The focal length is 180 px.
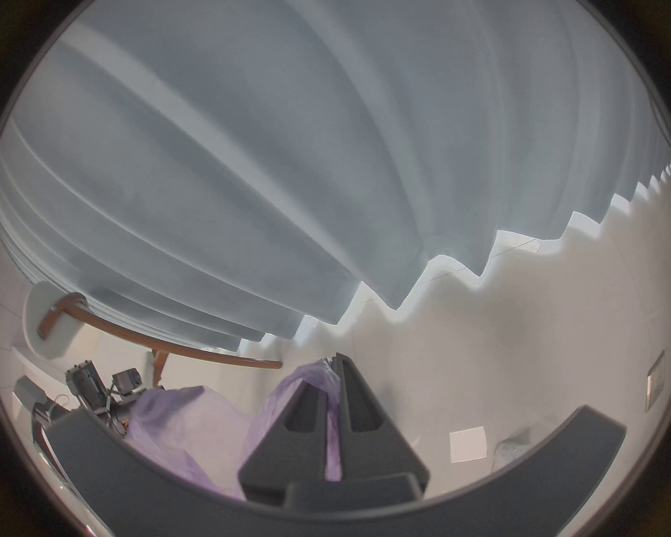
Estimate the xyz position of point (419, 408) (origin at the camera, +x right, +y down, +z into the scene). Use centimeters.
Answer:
(18.8, 30.8, 32.0)

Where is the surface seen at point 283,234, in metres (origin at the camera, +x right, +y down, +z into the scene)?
(-0.093, -0.064, 0.321)

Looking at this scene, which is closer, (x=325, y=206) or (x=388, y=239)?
(x=325, y=206)

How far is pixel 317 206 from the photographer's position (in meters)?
0.195

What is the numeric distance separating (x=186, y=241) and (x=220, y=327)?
44.6cm

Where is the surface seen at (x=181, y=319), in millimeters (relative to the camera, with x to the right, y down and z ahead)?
(-485, 157, 455)

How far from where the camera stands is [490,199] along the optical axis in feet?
0.648

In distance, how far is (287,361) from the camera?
594 millimetres

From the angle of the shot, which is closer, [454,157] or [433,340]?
[454,157]

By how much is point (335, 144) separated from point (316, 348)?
0.544 metres

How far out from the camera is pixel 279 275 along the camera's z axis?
0.343m

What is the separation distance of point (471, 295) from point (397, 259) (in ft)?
0.718

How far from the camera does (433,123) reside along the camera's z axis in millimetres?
157

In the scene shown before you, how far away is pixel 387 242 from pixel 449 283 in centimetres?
23.9

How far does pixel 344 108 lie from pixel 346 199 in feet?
0.353

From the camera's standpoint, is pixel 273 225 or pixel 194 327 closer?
pixel 273 225

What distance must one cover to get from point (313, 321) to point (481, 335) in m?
0.490

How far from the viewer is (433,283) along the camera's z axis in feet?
1.426

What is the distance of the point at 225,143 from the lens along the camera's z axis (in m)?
0.116

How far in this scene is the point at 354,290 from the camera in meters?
0.507

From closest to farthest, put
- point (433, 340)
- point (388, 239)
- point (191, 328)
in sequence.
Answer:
point (388, 239) → point (433, 340) → point (191, 328)

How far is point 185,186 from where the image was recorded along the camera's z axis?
0.201m

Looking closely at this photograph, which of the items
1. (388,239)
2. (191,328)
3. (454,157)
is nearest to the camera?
(454,157)
